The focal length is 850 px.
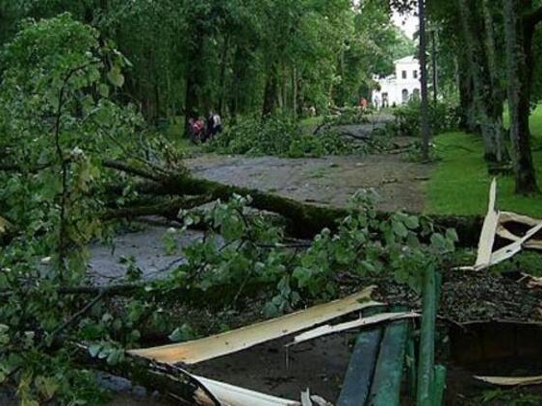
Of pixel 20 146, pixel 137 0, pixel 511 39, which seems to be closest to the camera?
pixel 20 146

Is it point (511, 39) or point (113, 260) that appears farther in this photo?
point (511, 39)

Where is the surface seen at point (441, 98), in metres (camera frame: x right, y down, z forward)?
(11.58, -7.10, 57.88)

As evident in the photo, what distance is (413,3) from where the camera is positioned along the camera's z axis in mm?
29347

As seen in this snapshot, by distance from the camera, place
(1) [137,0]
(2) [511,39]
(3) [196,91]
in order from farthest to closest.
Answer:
(3) [196,91] → (1) [137,0] → (2) [511,39]

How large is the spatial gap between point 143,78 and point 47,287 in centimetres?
3781

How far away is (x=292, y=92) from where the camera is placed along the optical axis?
56720mm

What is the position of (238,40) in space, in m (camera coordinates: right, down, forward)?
(-1.59, -7.90, 41.50)

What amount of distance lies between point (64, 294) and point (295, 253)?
4.26ft

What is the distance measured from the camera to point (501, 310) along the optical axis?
504 cm

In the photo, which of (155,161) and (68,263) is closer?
(68,263)

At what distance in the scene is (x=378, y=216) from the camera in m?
5.91

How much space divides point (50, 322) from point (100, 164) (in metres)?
0.88

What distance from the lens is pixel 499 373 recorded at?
212 inches

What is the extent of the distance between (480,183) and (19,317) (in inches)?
487

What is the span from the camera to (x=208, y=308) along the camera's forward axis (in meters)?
5.96

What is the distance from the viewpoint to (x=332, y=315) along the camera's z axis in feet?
14.0

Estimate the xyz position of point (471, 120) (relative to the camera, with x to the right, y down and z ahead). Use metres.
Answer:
(7.20, -2.96, 30.63)

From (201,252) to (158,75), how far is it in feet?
126

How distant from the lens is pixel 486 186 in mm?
15096

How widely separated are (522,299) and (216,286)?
191 centimetres

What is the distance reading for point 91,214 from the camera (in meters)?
4.66
